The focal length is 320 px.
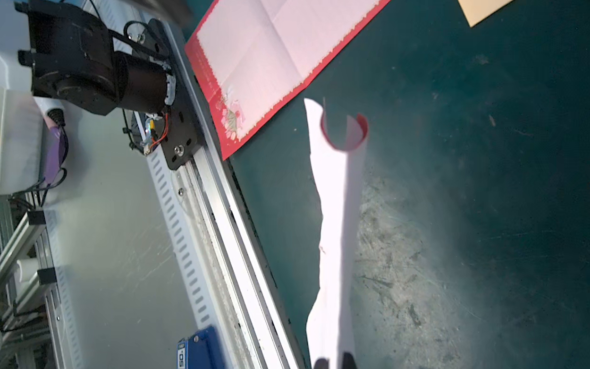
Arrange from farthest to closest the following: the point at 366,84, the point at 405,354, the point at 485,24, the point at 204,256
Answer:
1. the point at 204,256
2. the point at 366,84
3. the point at 405,354
4. the point at 485,24

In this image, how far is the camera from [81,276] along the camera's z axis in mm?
605

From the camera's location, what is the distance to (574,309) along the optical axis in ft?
0.601

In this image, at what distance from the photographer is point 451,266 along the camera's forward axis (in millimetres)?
228

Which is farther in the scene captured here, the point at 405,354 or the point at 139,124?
the point at 139,124

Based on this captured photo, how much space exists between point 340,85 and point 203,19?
0.743 feet

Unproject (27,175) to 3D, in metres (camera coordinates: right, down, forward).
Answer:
(-0.546, -0.015, 0.706)

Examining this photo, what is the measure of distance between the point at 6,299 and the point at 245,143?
0.856 meters

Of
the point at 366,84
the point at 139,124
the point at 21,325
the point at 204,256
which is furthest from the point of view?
the point at 21,325

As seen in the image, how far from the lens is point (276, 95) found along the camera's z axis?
33.7 cm

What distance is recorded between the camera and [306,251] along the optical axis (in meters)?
0.310

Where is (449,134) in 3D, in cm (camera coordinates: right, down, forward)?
(11.8, -3.5, 23.4)

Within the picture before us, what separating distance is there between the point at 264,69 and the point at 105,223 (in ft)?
1.286

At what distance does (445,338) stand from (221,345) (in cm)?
25.7

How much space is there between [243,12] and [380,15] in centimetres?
17.1

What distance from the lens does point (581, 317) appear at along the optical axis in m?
0.181

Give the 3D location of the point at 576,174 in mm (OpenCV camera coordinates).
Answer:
(178, -6, 187)

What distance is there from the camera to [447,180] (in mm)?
233

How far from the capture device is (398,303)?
252 mm

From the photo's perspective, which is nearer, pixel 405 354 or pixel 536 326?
pixel 536 326

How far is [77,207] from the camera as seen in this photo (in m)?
0.625

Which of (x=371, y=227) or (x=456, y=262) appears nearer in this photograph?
(x=456, y=262)

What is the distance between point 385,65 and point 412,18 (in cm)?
3.8
